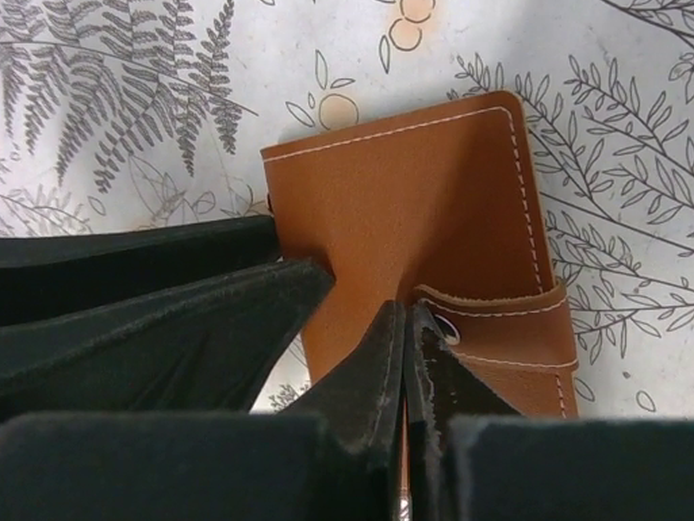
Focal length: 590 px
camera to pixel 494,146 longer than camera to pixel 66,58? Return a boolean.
False
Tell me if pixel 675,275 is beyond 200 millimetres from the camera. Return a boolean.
False
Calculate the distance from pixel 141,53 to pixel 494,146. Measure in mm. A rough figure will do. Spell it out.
One hundred twenty-four millimetres
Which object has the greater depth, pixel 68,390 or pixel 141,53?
Pixel 141,53
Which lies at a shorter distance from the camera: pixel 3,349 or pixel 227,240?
Pixel 3,349
